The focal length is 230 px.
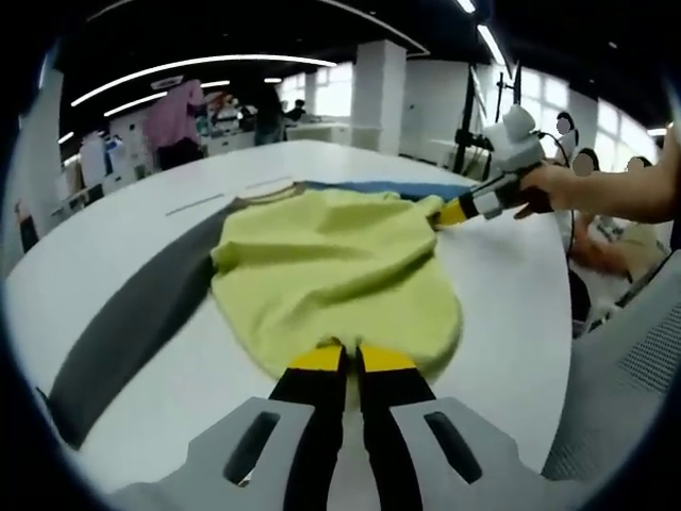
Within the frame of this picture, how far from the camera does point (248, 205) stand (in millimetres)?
317

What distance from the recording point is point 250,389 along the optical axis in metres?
0.110

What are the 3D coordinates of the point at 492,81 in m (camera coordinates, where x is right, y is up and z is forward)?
(2.817, 3.360, 2.855)

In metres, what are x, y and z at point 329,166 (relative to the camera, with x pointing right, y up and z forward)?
(-0.055, 0.218, 0.559)

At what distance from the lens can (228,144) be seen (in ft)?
5.970

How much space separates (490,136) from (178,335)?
37.6 cm

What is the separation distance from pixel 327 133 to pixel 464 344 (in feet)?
10.006

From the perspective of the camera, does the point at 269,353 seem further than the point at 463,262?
No

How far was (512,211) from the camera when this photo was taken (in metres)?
0.398

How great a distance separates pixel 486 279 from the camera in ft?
0.685

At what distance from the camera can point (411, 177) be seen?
523mm

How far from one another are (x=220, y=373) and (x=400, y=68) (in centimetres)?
521.7

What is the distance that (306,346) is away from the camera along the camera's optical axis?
0.458 ft

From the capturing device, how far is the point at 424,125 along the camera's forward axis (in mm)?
4232

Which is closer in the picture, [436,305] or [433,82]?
[436,305]

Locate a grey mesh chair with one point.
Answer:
(628, 393)

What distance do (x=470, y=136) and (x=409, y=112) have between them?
461.6cm

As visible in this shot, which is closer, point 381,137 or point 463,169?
point 463,169
